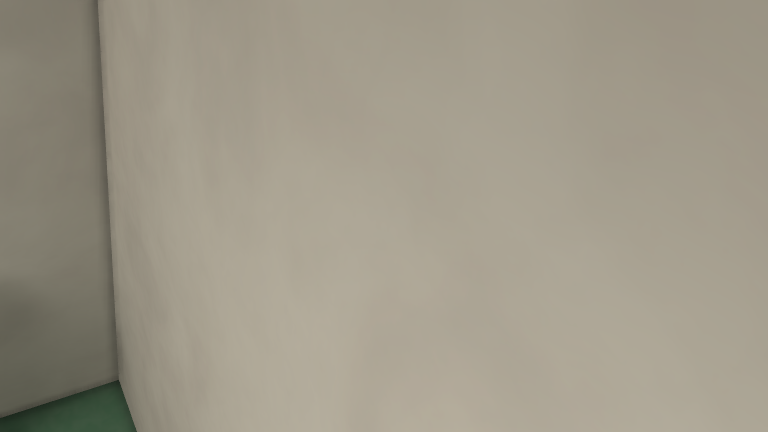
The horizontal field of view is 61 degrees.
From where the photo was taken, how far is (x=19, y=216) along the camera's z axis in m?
1.65

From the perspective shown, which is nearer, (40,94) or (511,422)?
(511,422)

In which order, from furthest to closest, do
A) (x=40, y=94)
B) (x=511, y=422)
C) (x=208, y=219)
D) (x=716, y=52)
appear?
(x=40, y=94) → (x=208, y=219) → (x=511, y=422) → (x=716, y=52)

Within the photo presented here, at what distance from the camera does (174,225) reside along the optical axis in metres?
1.22

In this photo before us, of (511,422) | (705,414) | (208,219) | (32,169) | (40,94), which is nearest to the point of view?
(705,414)

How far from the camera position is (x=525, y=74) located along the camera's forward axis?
0.41 metres

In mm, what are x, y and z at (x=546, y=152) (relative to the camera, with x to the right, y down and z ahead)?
(101, -39, 405)

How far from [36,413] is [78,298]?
0.56 meters

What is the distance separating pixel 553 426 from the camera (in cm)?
45.3

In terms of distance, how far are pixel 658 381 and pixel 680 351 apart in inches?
1.05

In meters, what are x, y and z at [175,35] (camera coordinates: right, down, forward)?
(-0.311, -0.269, 0.977)

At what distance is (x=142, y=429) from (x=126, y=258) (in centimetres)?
72.5

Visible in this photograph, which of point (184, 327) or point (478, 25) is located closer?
point (478, 25)

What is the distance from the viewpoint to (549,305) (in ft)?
1.42

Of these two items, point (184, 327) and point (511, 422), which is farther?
point (184, 327)

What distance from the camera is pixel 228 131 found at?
873 mm

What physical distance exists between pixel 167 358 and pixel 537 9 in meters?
1.38

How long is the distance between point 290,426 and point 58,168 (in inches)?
41.34

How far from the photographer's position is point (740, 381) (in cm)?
32.8

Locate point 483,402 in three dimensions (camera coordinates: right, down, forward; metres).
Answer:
(0.078, 0.147, 0.516)

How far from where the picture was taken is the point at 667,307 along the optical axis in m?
0.35

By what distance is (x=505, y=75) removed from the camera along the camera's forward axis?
42.1 centimetres

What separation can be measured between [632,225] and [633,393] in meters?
0.10
